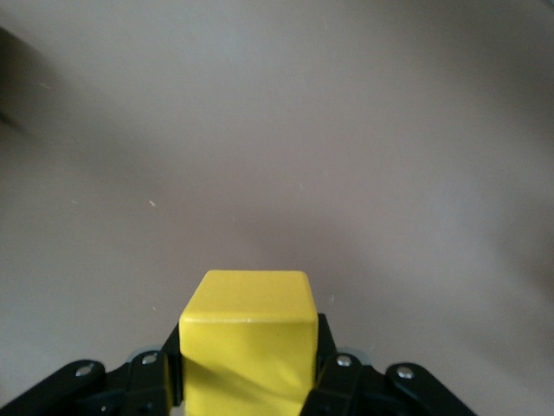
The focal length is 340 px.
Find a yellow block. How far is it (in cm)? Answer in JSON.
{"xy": [248, 322], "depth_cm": 11.9}
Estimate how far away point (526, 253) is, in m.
0.428
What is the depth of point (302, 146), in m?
0.409
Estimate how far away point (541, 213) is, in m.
0.417
